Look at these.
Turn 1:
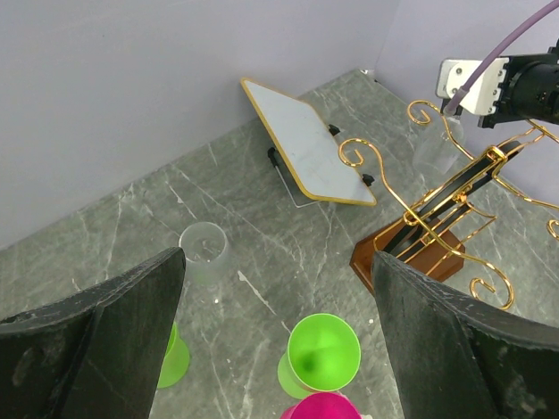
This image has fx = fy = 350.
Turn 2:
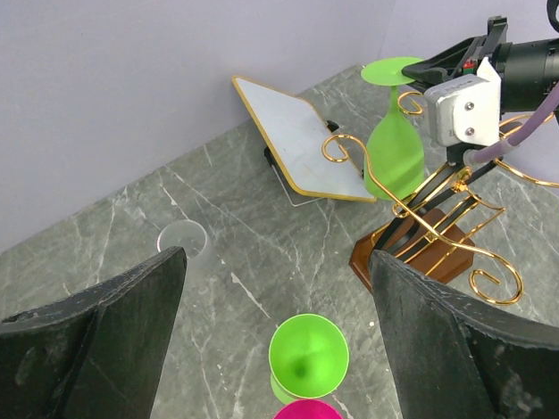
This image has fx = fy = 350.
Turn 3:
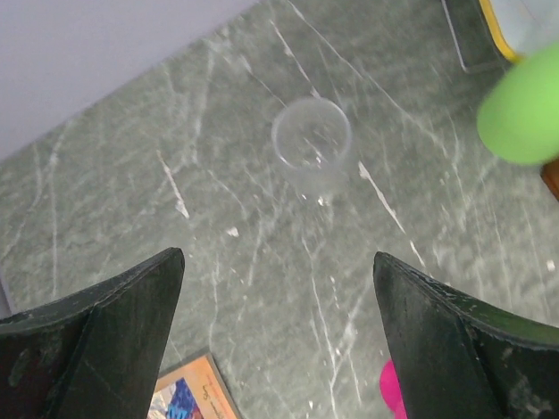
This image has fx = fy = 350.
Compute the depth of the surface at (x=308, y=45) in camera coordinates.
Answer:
465 mm.
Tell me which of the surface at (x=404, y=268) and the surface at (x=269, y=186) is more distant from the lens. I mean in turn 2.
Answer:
The surface at (x=269, y=186).
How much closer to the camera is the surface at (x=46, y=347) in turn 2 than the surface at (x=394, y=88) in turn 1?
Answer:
875 mm.
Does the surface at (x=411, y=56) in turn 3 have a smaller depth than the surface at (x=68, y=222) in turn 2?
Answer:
Yes.
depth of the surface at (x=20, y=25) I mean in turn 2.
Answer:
404 mm.
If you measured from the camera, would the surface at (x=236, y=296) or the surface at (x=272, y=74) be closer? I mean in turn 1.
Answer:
The surface at (x=236, y=296).
